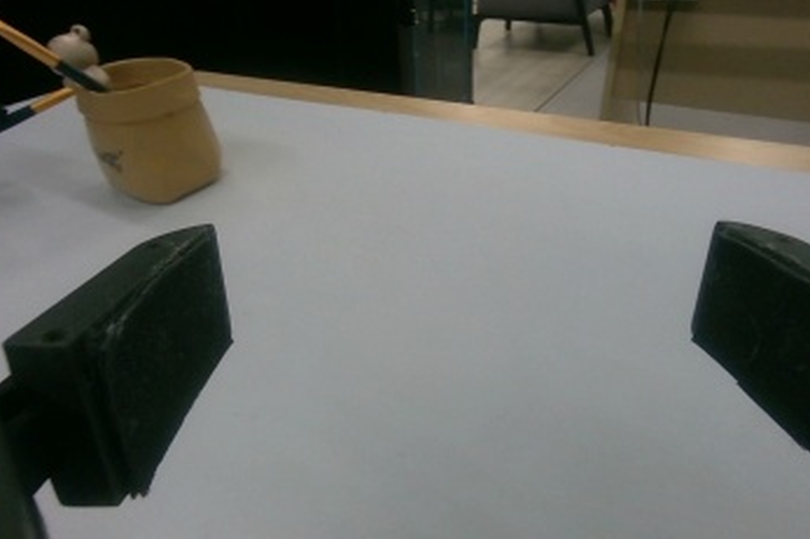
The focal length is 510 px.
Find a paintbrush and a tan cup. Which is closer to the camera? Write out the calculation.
Paintbrush: at (17, 38), depth ≈ 27.3 cm
Tan cup: at (150, 134), depth ≈ 31.4 cm
Comparison: 27.3 < 31.4
Closer to the camera: paintbrush
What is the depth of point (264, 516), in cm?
16.3
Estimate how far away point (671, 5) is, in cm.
130.3
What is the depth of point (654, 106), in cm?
155.2
